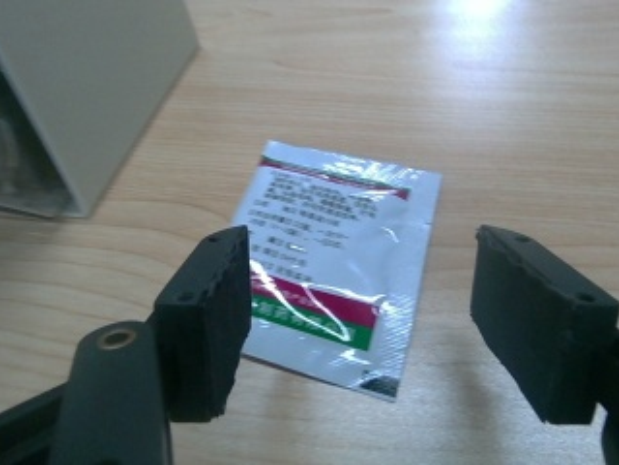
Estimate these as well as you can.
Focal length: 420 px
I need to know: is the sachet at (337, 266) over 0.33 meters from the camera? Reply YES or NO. NO
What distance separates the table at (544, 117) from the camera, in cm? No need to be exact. about 17 centimeters
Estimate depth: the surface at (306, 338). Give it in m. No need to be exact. about 0.13 meters
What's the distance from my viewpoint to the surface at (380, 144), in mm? about 174 millimeters
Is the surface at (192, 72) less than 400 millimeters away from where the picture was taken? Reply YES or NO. YES
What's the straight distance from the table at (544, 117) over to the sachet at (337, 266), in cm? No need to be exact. about 11 centimeters
